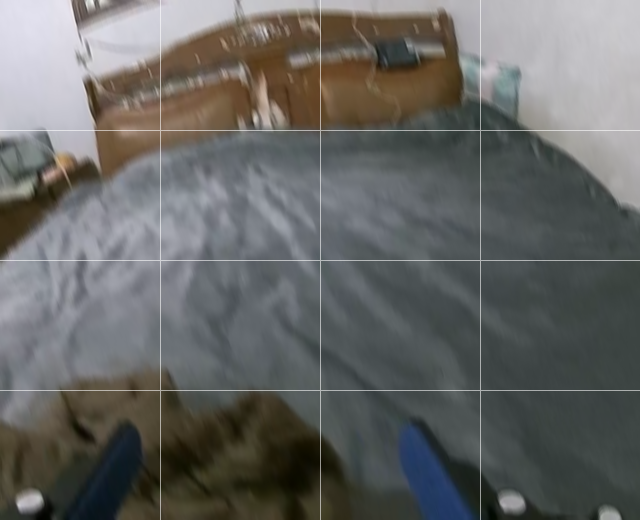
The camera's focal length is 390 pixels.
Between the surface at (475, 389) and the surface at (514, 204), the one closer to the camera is the surface at (475, 389).
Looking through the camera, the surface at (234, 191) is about 42.0 inches away.
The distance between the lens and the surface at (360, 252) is 26.9 inches.
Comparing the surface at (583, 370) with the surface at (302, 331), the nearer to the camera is the surface at (583, 370).
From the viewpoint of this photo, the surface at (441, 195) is 34.3 inches away.
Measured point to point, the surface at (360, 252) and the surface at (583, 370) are 16.5 inches apart.
